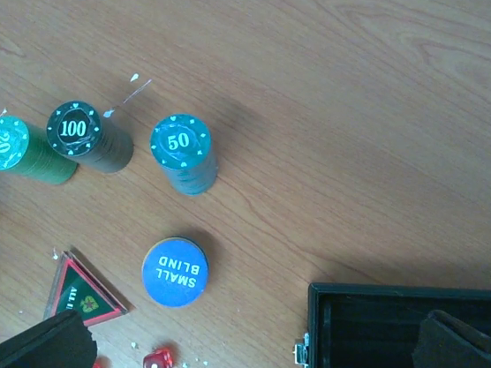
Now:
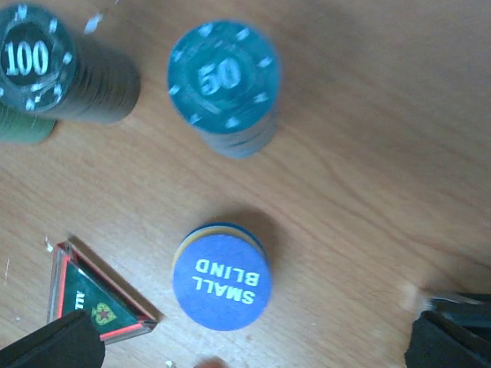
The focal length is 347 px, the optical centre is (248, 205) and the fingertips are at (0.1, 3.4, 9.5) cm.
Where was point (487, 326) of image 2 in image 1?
[335, 292]
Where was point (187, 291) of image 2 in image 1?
[152, 279]
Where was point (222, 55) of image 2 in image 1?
[181, 130]
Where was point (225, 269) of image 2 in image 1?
[178, 263]
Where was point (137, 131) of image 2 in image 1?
[128, 178]
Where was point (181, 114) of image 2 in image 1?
[156, 159]
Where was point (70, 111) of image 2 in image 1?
[90, 159]
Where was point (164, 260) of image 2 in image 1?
[137, 265]
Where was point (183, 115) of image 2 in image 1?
[157, 160]
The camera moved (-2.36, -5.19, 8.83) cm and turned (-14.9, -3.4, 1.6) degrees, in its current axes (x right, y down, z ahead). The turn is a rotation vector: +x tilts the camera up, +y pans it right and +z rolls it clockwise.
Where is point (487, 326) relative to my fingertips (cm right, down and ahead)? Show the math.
Same point in image 1: (335, 292)
Lens distortion: small
With the camera's turn undone = (335, 292) rotated by (14.9, 3.4, -1.6) degrees = (356, 198)
Shift in x = 356 − 487 = -131 px
Pixels from centre = 356 − 248 = 108 px
Depth = (focal length × move right − pixels from centre × move ahead) ÷ shift = (347 × (-2.36) − 108 × 8.83) ÷ (-131) = (-818.92 − 953.64) ÷ (-131) = -1772.56 ÷ (-131) = 13.5 cm
Right of the camera = (x − centre x) × depth ÷ focal length = (487 − 248) × 13.5 ÷ 347 = 9.3 cm
Down from the camera = (y − centre y) × depth ÷ focal length = (326 − 205) × 13.5 ÷ 347 = 4.7 cm
From the fingertips = (right, down, depth) − fingertips = (9.3, 4.7, 13.5) − (0.1, 3.4, 9.5) = (9.2, 1.3, 4.0) cm
Is that point where the fingertips would close? no
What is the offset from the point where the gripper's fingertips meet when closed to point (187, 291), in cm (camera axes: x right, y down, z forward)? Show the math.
Same point in image 1: (152, 279)
Lens distortion: small
With the camera's turn undone = (152, 279) rotated by (14.9, 3.4, -1.6) degrees = (177, 190)
Shift in y = 190 − 291 = -101 px
Pixels from centre = 190 − 205 = -15 px
Depth = (focal length × move down − pixels from centre × move ahead) ÷ shift = (347 × (-5.19) − (-15) × 8.83) ÷ (-101) = (-1800.93 − (-132.45)) ÷ (-101) = -1668.48 ÷ (-101) = 16.5 cm
Right of the camera = (x − centre x) × depth ÷ focal length = (187 − 248) × 16.5 ÷ 347 = -2.9 cm
Down from the camera = (y − centre y) × depth ÷ focal length = (291 − 205) × 16.5 ÷ 347 = 4.1 cm
From the fingertips = (right, down, depth) − fingertips = (-2.9, 4.1, 16.5) − (0.1, 3.4, 9.5) = (-3.0, 0.7, 7.0) cm
Is that point where the fingertips would close? no
